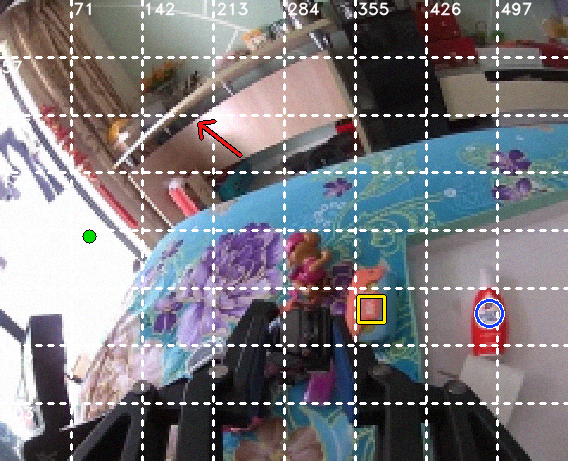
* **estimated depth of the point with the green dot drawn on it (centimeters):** 135
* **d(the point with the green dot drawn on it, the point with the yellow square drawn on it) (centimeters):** 180
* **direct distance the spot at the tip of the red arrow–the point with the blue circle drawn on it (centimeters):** 169
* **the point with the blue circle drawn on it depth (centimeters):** 12
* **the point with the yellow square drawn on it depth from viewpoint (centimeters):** 18
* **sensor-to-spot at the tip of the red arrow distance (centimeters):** 148
